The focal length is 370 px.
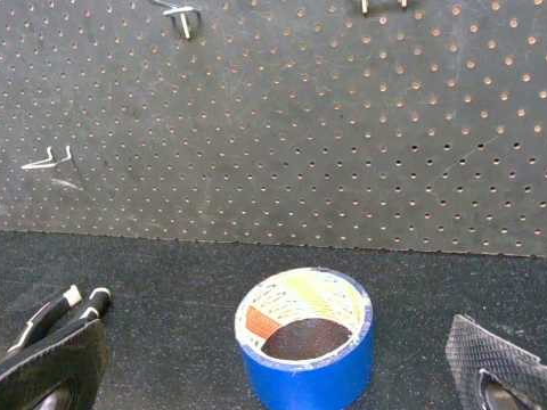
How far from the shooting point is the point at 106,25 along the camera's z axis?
0.359m

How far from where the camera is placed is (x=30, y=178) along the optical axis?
0.493 m

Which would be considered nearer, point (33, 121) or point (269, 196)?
point (269, 196)

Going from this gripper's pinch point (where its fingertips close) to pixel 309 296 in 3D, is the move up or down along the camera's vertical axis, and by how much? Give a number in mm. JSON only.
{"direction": "down", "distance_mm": 40}

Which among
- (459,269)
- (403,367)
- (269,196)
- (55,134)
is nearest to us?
(403,367)

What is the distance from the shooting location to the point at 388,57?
0.289 metres

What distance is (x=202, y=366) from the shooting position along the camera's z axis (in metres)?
0.271

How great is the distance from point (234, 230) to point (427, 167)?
0.213m

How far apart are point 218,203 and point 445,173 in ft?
0.760

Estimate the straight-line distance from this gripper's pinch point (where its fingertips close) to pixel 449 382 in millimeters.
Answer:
196

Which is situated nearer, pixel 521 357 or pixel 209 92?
pixel 521 357

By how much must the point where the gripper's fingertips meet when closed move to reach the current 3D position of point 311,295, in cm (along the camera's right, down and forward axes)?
(2.7, 3.9, 18.3)

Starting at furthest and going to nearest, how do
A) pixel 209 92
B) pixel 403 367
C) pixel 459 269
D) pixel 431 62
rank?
pixel 209 92 → pixel 459 269 → pixel 431 62 → pixel 403 367

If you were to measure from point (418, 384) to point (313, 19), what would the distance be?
0.276 metres

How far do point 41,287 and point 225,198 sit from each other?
20.7cm

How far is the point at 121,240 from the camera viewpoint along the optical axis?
0.434m

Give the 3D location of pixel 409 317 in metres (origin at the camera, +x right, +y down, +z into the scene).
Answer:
(0.105, 0.087, 0.284)

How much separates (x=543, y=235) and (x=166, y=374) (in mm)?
326

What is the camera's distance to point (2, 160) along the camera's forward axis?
1.613 ft

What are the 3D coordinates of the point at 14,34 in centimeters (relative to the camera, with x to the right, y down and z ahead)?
(-27.5, -18.1, 39.7)

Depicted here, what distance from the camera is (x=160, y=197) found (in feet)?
1.443

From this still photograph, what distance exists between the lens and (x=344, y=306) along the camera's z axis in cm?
26.9

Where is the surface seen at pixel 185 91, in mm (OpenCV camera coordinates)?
(-86, -111, 365)

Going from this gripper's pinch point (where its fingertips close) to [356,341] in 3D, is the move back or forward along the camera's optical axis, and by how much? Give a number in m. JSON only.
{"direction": "forward", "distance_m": 0.116}

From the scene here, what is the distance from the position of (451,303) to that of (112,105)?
38.0cm

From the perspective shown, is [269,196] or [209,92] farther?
[269,196]

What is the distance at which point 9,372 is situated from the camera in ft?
0.213
